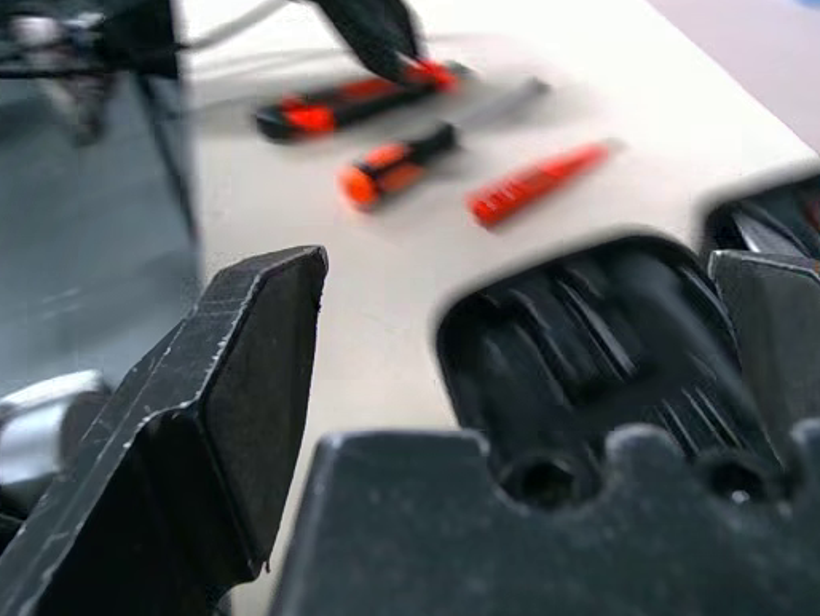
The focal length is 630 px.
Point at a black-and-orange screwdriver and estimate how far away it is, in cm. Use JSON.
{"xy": [321, 112], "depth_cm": 40.1}
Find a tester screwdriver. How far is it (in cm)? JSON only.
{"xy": [393, 165], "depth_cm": 36.4}
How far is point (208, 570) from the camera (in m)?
0.07
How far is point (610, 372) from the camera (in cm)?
27.0
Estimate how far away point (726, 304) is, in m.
0.10
